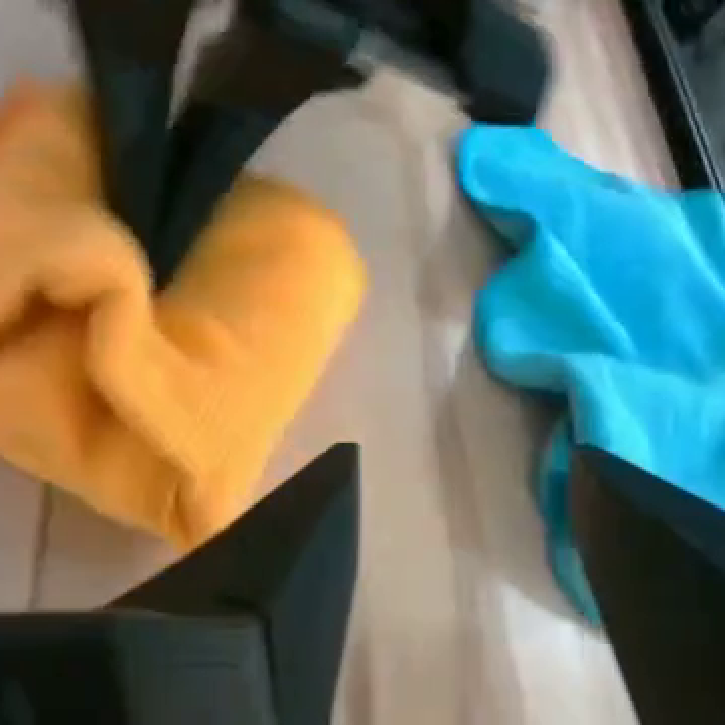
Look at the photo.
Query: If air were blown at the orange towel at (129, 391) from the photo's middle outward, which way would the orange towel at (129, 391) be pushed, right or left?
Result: Left.
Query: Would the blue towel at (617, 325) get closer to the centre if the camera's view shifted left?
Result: No.
